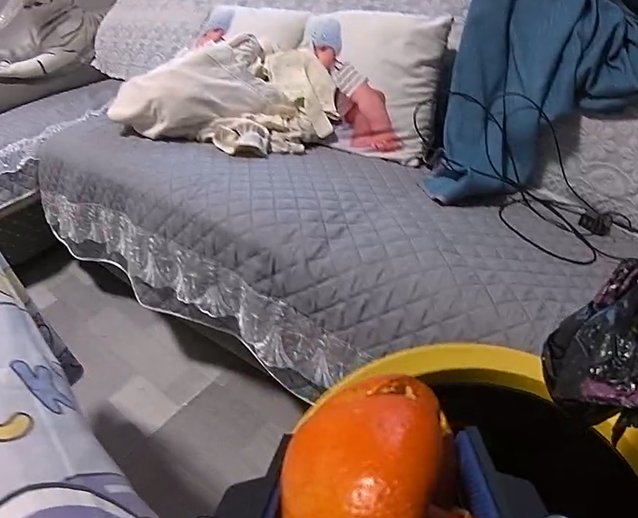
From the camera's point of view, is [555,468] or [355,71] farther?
[355,71]

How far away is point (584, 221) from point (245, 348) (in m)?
0.723

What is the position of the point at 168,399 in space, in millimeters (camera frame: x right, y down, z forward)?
(-329, 287, 880)

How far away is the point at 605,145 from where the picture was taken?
811 mm

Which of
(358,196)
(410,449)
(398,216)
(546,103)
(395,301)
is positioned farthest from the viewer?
(546,103)

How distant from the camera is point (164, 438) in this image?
799 millimetres

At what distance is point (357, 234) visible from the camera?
639mm

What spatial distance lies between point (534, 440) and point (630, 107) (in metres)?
0.859

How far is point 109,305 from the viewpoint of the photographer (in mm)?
1120

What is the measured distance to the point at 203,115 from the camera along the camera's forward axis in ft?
3.009

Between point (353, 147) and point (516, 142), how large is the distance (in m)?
0.355

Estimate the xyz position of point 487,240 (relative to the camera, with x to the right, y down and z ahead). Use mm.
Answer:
(260, -34, 659)

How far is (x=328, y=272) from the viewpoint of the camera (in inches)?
23.56

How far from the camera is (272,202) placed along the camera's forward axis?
2.296ft

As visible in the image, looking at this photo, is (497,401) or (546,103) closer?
(497,401)

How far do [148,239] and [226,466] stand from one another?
17.47 inches

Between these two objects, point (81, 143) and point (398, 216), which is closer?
point (398, 216)

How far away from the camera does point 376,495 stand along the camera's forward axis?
0.070m

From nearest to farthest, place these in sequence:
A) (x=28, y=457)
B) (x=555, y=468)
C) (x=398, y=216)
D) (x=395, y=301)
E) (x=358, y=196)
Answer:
(x=28, y=457) < (x=555, y=468) < (x=395, y=301) < (x=398, y=216) < (x=358, y=196)

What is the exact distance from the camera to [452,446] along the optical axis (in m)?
0.094

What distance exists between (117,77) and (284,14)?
982mm

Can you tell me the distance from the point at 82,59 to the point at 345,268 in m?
1.838

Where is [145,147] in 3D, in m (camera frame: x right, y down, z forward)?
(-0.380, -0.252, 0.907)
